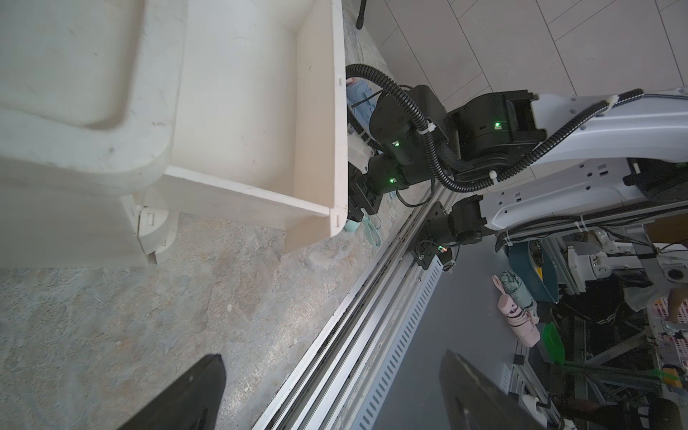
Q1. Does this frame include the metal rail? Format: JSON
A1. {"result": true}

